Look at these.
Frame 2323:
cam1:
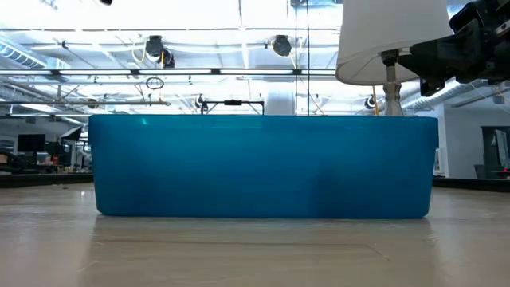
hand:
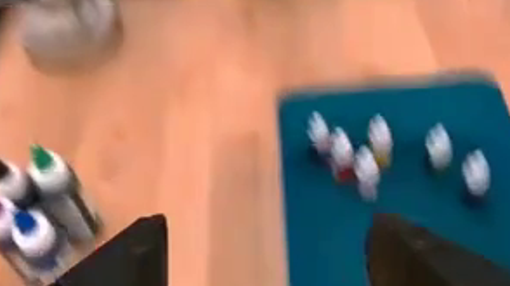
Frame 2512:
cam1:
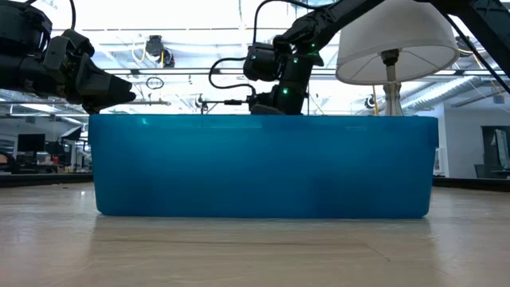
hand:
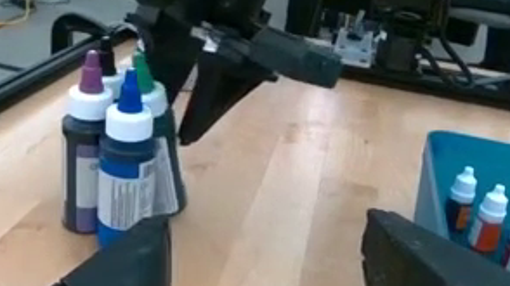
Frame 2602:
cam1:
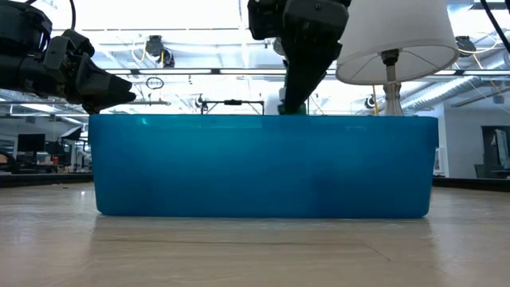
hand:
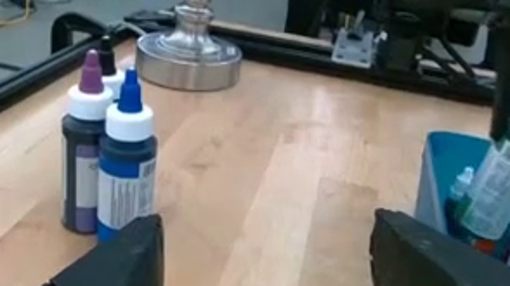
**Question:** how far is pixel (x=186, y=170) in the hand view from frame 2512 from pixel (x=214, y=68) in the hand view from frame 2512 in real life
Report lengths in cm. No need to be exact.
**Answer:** 13 cm

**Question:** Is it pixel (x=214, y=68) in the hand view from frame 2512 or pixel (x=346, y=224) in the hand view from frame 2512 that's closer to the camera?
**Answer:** Pixel (x=214, y=68) in the hand view from frame 2512

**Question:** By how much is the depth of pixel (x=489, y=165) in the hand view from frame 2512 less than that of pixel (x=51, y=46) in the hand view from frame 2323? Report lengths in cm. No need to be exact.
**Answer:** 21 cm

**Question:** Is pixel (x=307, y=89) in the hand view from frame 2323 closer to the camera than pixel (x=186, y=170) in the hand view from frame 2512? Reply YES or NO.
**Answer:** NO

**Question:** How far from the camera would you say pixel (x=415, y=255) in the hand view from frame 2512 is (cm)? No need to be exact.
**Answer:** 9 cm

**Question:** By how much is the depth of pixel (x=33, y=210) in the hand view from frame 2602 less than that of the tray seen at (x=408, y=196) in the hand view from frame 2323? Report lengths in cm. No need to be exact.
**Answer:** 12 cm

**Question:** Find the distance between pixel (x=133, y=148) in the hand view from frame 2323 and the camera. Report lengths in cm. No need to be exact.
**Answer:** 56 cm

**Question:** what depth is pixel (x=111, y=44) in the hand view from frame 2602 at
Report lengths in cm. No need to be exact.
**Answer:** 69 cm

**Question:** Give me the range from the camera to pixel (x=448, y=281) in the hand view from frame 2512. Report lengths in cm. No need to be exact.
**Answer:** 8 cm

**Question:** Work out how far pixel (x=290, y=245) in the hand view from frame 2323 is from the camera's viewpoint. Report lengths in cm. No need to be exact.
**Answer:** 47 cm

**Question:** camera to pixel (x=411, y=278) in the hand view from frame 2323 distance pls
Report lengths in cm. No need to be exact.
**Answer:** 9 cm

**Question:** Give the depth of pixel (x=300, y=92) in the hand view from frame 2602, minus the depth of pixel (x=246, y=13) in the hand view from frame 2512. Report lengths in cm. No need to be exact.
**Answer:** 31 cm

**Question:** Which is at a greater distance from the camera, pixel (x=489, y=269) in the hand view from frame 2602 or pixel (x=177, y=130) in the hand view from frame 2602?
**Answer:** Pixel (x=177, y=130) in the hand view from frame 2602

